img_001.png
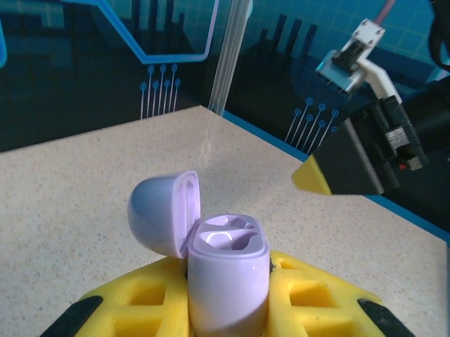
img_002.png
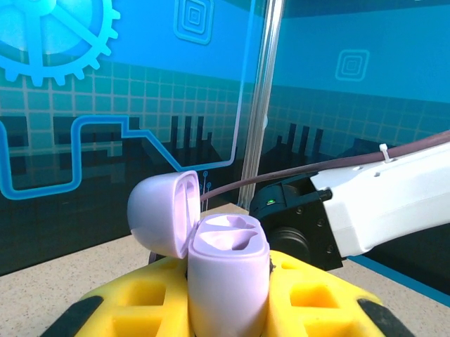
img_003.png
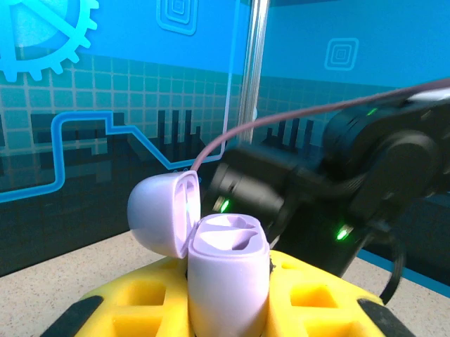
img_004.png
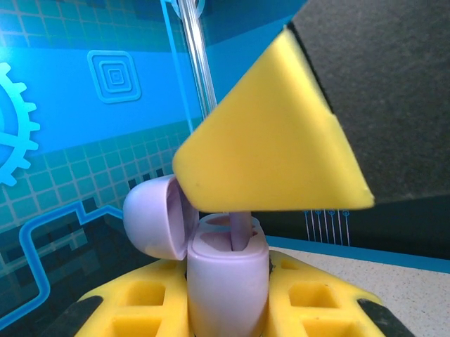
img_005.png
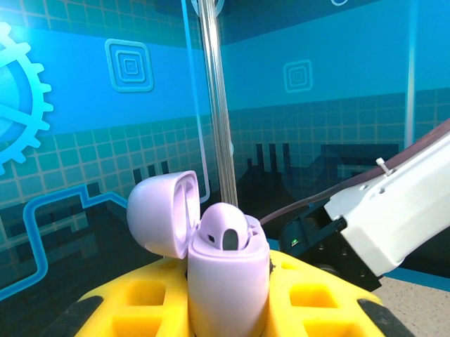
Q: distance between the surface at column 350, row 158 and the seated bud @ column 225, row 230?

0.677 m

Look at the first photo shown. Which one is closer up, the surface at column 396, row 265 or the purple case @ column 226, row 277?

the purple case @ column 226, row 277

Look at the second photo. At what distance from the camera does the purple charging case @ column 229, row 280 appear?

0.059 m

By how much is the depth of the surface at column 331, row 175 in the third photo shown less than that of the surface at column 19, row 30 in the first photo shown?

0.203 m

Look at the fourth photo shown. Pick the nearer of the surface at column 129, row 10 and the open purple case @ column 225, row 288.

the open purple case @ column 225, row 288

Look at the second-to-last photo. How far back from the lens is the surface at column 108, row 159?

0.605 m

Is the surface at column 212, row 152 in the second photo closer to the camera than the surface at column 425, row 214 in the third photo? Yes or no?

no

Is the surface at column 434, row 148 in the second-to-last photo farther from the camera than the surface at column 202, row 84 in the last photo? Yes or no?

no

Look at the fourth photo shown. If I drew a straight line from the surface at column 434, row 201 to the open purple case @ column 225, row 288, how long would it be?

0.698 m

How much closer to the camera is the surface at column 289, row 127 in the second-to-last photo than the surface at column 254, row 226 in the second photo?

0.032 m

